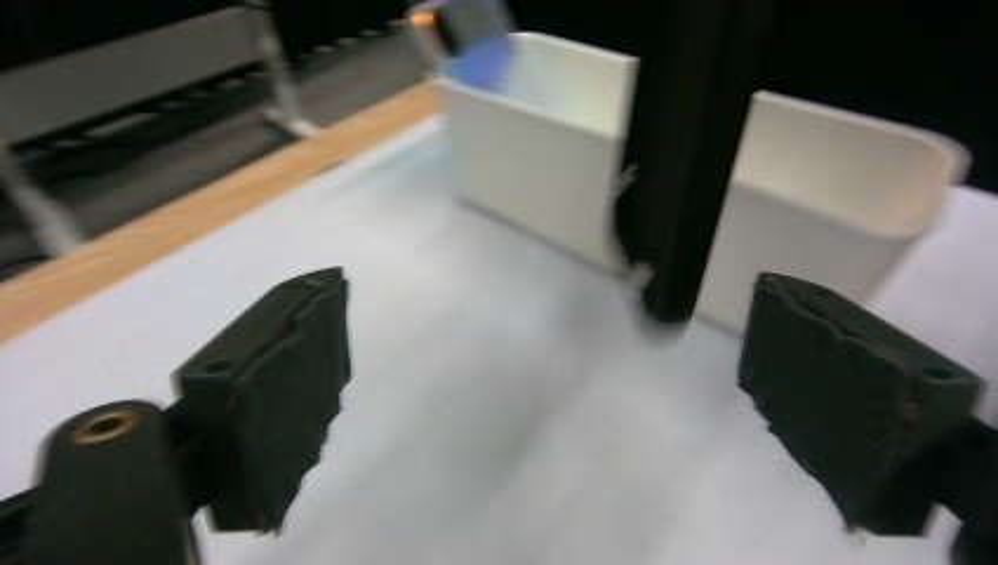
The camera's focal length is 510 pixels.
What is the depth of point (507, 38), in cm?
35.8
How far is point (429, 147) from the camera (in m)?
0.443
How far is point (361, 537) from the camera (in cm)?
21.6
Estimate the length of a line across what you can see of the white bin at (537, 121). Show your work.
Physical span ~ 13.9 cm
Opposite edges: (522, 228), (540, 36)
Span in pixels = sqrt((540 - 522)**2 + (228 - 36)**2) = 193 px
